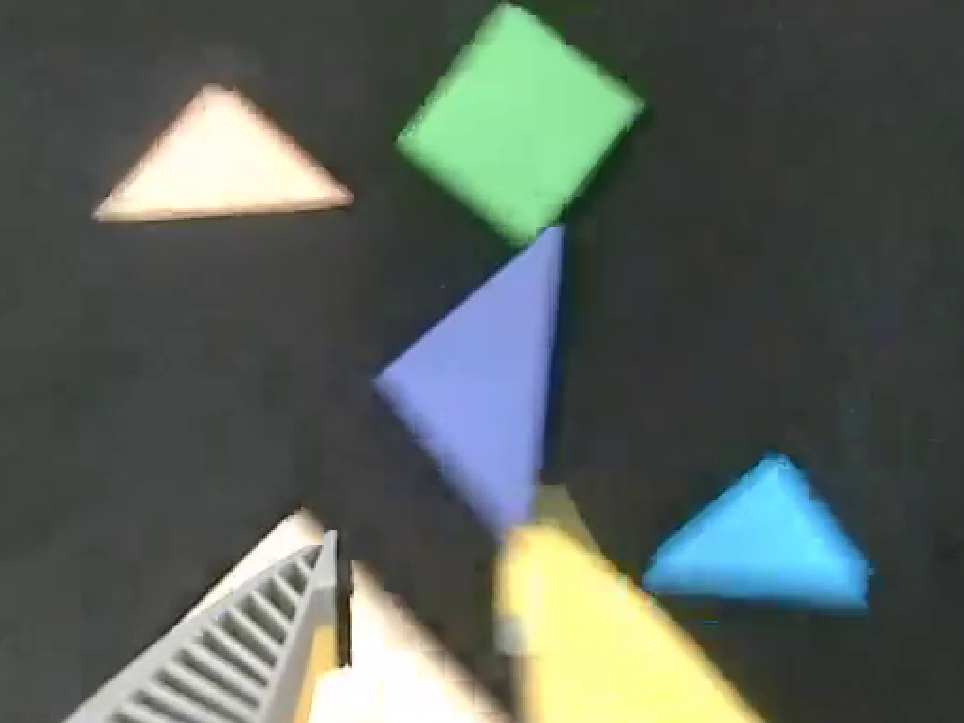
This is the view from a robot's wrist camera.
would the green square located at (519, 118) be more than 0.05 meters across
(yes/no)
No.
